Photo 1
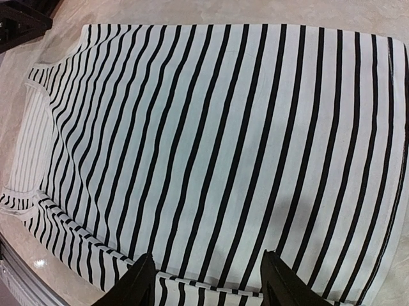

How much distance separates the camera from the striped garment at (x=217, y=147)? 18.4 cm
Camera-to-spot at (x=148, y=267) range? 8.3 cm
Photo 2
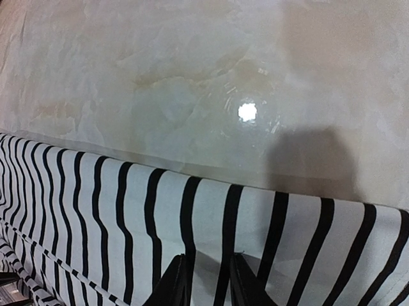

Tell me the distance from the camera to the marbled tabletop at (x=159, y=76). 10.6 cm
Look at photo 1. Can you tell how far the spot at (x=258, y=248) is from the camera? 16.3 cm
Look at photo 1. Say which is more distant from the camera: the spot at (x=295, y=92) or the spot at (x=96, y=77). the spot at (x=96, y=77)
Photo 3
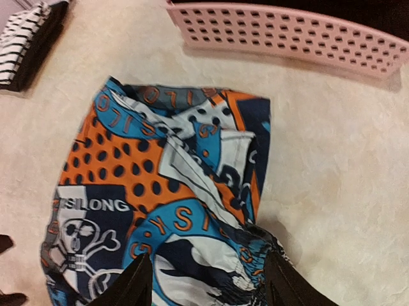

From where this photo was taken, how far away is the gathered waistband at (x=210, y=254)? 17.0 cm
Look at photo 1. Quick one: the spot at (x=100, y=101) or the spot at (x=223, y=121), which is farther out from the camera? the spot at (x=100, y=101)
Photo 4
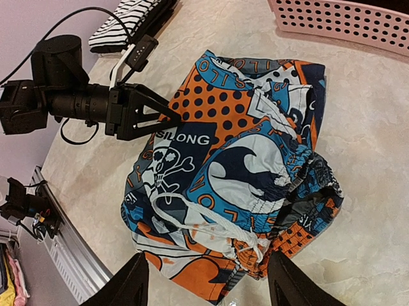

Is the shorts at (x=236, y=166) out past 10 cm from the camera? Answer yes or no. yes
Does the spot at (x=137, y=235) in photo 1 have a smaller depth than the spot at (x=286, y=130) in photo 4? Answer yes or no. yes
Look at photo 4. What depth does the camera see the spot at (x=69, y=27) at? 54.2 cm
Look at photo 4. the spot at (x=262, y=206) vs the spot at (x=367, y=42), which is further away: the spot at (x=367, y=42)
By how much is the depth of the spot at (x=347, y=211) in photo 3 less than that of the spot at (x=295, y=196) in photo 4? 3.4 cm
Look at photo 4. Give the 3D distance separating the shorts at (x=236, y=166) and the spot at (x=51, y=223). 48.7 cm
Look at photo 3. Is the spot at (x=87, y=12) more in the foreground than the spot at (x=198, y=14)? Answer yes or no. no
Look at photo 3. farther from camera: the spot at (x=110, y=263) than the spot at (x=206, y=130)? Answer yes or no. no
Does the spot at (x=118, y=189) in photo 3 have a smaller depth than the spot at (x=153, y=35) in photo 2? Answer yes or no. no
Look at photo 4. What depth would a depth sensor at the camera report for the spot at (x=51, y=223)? 42.9 cm
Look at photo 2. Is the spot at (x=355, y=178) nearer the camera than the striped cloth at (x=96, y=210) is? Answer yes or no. yes
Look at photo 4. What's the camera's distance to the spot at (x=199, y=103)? 30.5 cm
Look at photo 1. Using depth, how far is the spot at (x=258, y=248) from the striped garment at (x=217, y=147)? 9.2 cm
